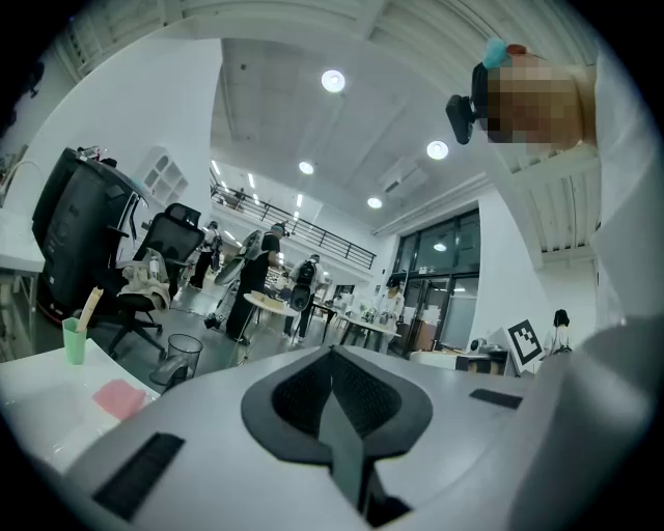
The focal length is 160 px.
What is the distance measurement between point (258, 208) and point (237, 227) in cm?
123.3

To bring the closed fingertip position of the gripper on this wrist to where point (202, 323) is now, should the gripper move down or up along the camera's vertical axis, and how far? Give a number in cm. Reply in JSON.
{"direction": "down", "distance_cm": 69.5}

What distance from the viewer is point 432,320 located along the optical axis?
12.111 ft

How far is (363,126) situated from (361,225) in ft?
13.338

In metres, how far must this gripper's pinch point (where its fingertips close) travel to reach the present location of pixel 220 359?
1.699

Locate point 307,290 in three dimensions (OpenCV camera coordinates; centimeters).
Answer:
(-37.6, 37.5, 239.8)

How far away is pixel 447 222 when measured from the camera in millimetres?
4441

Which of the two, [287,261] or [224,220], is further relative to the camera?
[287,261]

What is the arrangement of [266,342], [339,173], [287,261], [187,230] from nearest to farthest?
1. [187,230]
2. [266,342]
3. [339,173]
4. [287,261]

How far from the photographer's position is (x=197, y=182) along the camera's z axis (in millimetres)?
2543

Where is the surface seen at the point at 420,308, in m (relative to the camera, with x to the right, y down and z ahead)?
(2.601, 1.222, 4.138)

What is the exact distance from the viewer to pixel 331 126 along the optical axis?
3703mm

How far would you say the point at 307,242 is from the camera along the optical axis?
617.7 centimetres

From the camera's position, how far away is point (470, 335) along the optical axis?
2.473m

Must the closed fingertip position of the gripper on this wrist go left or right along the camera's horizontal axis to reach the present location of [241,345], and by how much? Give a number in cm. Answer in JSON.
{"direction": "left", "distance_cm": 110.6}

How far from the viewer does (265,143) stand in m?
4.655

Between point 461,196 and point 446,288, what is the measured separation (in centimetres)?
282.4

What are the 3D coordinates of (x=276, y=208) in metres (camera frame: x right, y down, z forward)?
(-2.355, -2.477, 6.236)

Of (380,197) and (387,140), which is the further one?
(380,197)

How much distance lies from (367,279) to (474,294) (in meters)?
4.066

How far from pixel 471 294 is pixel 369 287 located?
12.466 feet

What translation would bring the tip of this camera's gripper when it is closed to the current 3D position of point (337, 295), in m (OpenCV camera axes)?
(0.269, 1.265, 7.096)

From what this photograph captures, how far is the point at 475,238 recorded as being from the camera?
3.394 meters

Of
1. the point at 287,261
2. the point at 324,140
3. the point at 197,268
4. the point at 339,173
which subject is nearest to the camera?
the point at 197,268

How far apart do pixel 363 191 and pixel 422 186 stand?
213.4 centimetres

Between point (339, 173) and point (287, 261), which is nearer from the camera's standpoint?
point (339, 173)

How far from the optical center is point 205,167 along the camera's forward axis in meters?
2.608
